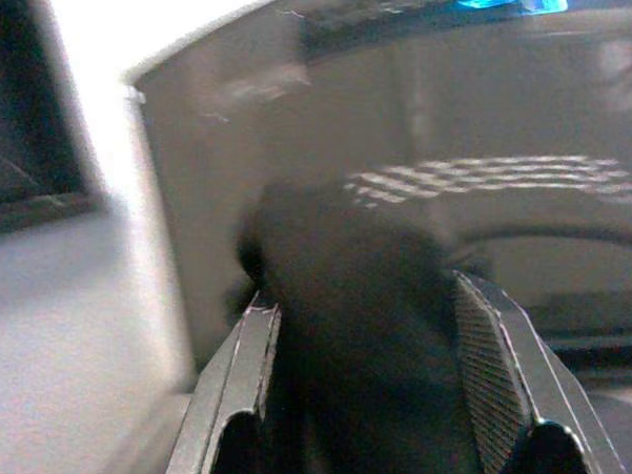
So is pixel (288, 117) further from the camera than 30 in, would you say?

no

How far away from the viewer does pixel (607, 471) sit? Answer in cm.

6.2 cm

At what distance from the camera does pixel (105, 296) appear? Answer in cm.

46.6 cm

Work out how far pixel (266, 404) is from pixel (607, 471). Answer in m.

0.051 m

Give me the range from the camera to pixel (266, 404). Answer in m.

0.071 m

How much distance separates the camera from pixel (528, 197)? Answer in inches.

12.2 in

